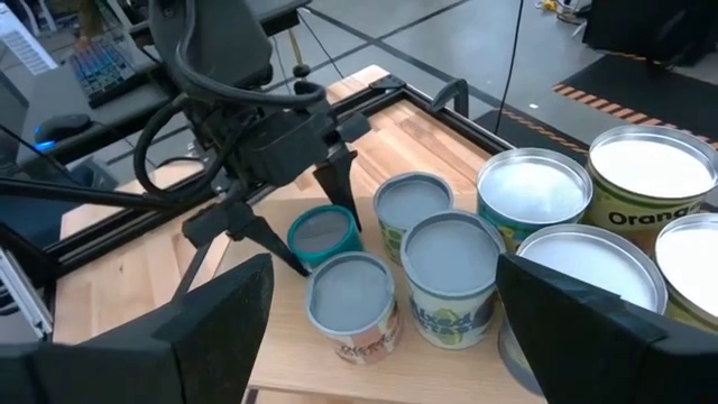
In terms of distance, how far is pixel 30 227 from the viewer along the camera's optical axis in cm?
71.1

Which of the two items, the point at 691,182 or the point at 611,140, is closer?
the point at 691,182

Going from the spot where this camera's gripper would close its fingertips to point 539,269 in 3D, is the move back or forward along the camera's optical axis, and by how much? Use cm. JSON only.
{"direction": "back", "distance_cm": 1.8}

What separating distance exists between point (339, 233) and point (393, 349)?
0.106 metres

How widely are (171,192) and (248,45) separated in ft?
1.795

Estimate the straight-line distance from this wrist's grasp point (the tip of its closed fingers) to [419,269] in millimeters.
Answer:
130

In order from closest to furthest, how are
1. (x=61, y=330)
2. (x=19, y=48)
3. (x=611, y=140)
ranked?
1. (x=611, y=140)
2. (x=61, y=330)
3. (x=19, y=48)

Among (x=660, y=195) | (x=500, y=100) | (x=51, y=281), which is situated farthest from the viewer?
(x=500, y=100)

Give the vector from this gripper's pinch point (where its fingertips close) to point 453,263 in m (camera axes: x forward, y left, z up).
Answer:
(0.123, -0.052, -0.019)

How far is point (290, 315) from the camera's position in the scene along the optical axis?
1.036 feet

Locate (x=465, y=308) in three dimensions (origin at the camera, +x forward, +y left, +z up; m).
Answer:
(0.220, -0.066, -0.063)

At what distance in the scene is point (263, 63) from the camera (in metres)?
0.227

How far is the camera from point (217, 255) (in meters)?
0.362

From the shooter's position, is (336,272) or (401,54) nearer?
(336,272)

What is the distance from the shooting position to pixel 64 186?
542 millimetres

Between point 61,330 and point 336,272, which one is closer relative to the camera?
point 336,272

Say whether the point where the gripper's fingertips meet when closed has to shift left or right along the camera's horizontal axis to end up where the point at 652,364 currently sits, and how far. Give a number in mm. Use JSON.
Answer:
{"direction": "right", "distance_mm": 38}

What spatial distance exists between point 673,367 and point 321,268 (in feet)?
0.751

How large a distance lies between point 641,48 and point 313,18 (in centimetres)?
282.1

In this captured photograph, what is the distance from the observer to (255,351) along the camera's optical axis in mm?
91

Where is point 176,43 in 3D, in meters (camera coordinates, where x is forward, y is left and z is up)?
(0.211, 0.105, 0.094)

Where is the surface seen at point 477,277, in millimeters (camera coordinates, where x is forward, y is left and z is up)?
(221, -74, -45)

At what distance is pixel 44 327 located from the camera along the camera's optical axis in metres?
0.539

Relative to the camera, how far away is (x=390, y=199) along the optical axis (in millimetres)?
313

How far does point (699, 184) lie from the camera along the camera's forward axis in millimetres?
211

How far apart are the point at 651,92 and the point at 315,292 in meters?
2.350

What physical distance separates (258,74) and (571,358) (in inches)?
8.58
